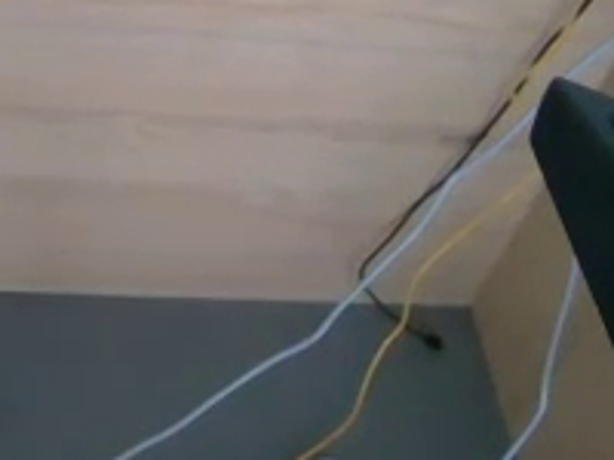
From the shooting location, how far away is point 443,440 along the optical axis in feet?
4.18

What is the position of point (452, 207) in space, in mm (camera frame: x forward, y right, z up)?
(1236, 161, 27)

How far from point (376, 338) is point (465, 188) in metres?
0.23

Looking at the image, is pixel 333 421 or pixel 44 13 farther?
pixel 333 421

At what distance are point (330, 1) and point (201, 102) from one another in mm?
169

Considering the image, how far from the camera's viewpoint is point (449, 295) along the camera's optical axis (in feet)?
4.50

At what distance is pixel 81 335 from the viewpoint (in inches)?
48.32

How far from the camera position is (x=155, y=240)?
3.956ft

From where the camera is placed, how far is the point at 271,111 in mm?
1074

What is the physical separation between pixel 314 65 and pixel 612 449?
0.48m

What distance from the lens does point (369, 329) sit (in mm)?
1333

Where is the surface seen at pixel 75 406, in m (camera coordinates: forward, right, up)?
(1.176, -0.266, -0.206)

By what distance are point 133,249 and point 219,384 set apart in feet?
0.62

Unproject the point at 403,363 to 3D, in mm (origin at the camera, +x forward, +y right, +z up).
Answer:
(1317, 111, -162)

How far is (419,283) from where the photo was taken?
1.34 m

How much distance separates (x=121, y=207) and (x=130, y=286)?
153 millimetres

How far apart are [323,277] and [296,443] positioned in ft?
0.68

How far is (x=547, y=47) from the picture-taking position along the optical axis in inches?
41.84

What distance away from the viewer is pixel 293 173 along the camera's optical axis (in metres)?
1.15
